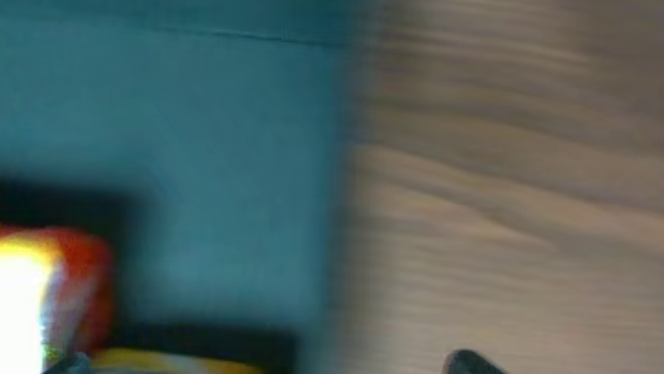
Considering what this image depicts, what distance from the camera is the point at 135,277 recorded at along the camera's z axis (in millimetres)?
251

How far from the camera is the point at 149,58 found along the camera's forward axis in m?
0.264

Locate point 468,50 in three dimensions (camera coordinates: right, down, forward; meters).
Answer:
(0.061, -0.062, 0.278)

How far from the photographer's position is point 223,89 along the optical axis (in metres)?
0.265

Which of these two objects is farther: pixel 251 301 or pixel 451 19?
pixel 451 19

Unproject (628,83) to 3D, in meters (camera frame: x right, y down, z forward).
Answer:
(0.131, -0.046, 0.282)

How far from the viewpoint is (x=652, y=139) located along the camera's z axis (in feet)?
0.917

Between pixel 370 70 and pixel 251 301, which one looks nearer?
pixel 251 301

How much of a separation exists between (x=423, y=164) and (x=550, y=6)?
9.5cm

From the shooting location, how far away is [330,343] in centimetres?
25.6

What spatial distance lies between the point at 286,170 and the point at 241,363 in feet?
0.277

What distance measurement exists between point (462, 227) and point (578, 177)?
5.6 cm

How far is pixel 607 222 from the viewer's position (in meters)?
0.273

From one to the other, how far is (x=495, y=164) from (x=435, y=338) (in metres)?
0.080

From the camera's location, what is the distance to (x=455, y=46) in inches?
10.95

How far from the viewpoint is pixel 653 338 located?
267 millimetres

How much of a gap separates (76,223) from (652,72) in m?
0.265

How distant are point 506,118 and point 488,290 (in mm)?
76

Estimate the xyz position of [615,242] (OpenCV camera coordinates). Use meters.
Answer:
(0.120, 0.024, 0.272)

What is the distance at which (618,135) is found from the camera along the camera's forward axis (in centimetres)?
27.8

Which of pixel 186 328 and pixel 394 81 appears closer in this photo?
pixel 186 328
